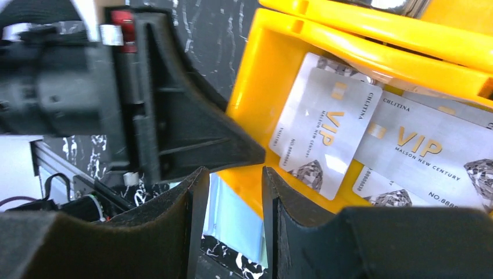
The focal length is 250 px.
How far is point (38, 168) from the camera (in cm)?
64.8
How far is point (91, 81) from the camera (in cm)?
13.6
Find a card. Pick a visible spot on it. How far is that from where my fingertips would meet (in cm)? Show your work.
Where the fingertips would meet: at (233, 172), depth ≈ 14.9 cm
Card: at (339, 100), depth ≈ 17.9 cm
Ahead = object depth − fingertip depth = 17.9 − 14.9 = 3.0 cm
Right of the fingertips ≈ 7.4 cm
Down from the fingertips ≈ -4.7 cm
Straight-line distance = √(ahead² + right² + down²) = √(3.0² + 7.4² + (-4.7)²) = 9.3 cm
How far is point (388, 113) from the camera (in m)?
0.17
